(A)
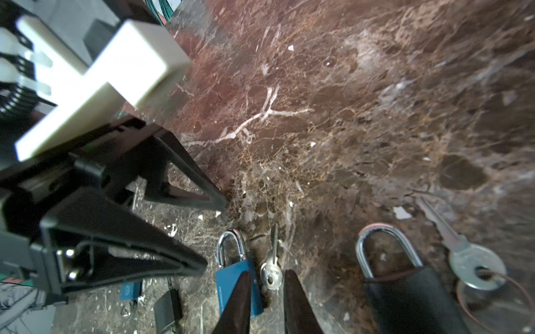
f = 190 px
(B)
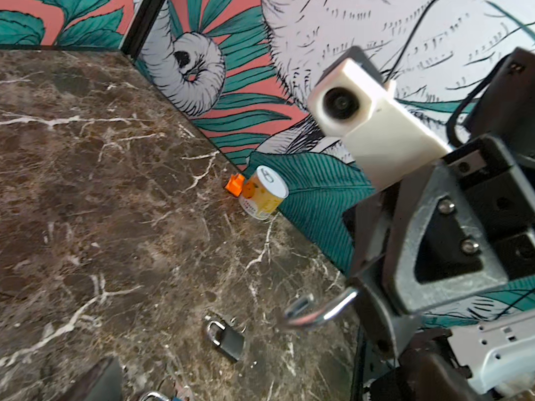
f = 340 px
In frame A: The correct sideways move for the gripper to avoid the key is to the left.
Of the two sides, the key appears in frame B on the left.
